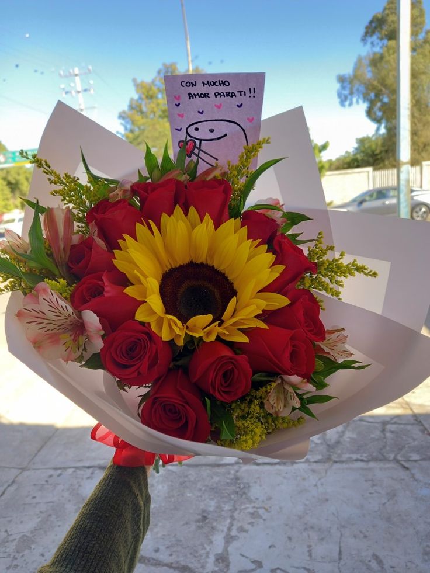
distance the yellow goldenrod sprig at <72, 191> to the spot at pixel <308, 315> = 303 mm
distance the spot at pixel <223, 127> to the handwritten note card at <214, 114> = 19 mm
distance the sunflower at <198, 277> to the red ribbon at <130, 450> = 254 mm
